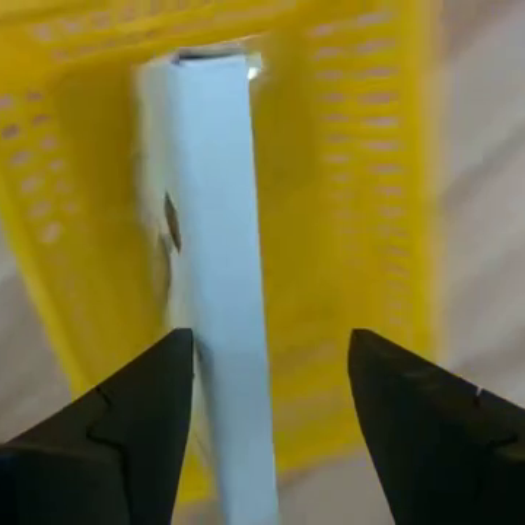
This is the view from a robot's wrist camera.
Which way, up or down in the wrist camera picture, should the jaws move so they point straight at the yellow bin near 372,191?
Up
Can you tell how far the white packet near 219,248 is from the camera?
3.6 inches
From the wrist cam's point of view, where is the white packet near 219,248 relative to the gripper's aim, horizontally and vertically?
Left 0.5 inches and up 1.1 inches
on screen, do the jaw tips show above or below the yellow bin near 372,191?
Below
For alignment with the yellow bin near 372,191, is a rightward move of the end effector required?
Yes
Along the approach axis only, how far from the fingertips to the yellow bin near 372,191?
3.0 inches
